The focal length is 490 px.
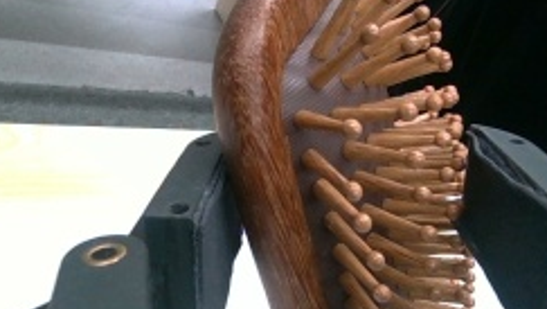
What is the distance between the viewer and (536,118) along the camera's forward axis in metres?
1.28

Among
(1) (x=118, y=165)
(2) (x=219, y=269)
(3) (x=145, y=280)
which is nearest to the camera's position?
(3) (x=145, y=280)

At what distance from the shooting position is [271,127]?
85 mm

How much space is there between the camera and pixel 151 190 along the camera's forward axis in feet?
1.07

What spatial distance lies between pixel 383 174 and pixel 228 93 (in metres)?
0.04

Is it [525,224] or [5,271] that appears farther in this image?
[5,271]

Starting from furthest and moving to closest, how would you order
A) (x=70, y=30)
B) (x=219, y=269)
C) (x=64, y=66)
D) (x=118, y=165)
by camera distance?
1. (x=70, y=30)
2. (x=64, y=66)
3. (x=118, y=165)
4. (x=219, y=269)

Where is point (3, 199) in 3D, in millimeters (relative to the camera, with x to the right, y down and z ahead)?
(-149, 25, 278)

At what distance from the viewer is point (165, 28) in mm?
1770

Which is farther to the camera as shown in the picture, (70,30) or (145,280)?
(70,30)

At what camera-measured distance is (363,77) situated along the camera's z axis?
11.0cm

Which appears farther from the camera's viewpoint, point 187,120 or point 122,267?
point 187,120

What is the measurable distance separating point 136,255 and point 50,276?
0.691 ft

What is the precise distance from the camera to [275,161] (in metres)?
0.09

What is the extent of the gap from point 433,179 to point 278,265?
3.8 cm

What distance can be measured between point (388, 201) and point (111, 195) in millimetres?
242

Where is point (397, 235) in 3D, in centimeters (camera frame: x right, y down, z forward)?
(2.5, 1.6, 9.8)

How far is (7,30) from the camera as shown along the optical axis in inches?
55.82

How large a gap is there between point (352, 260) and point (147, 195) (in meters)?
0.25

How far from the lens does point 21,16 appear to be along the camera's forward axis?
4.869 ft

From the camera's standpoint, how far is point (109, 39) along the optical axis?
62.27 inches

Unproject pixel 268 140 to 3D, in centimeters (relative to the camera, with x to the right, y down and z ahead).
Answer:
(-0.1, -0.2, 8.5)
